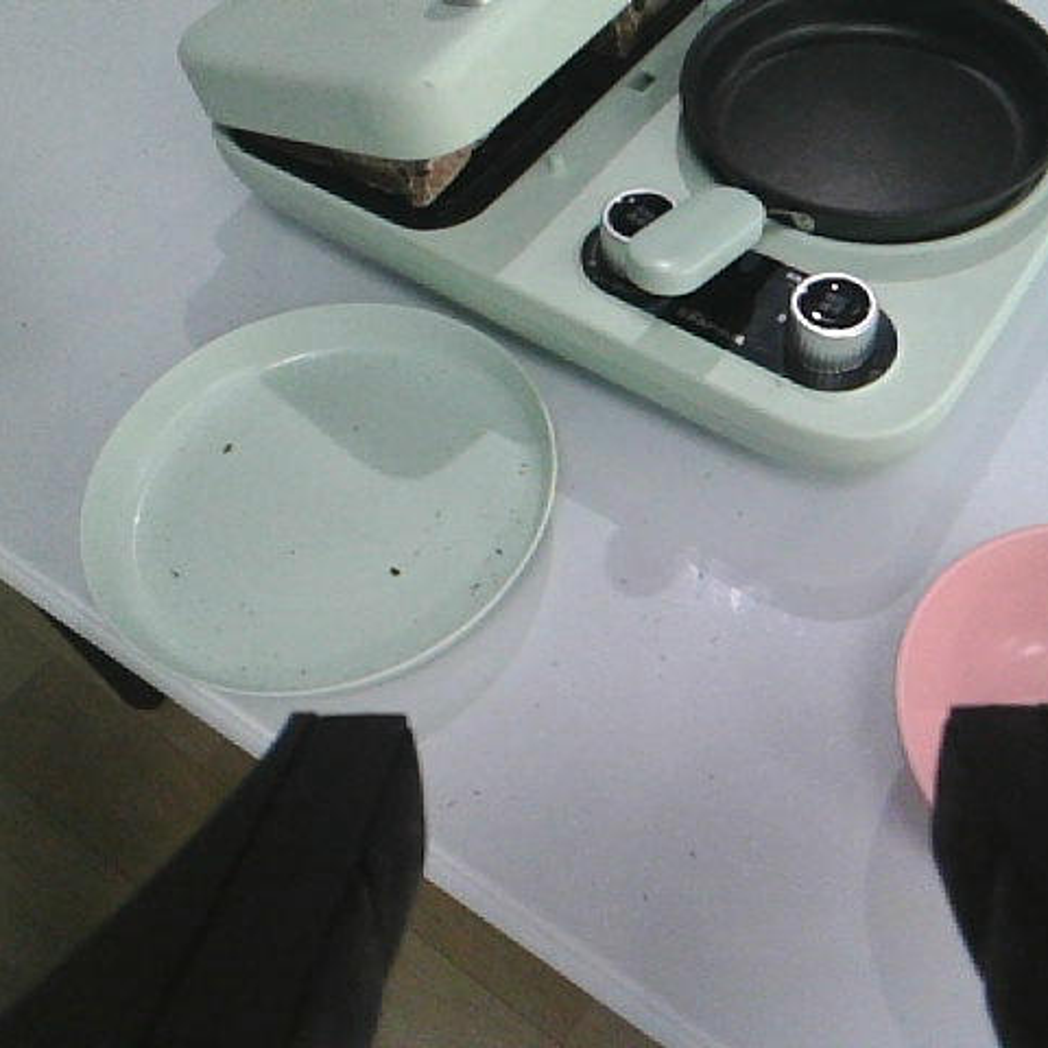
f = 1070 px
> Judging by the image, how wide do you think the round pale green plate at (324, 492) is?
18.3 cm
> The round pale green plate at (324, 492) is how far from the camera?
44.3 cm
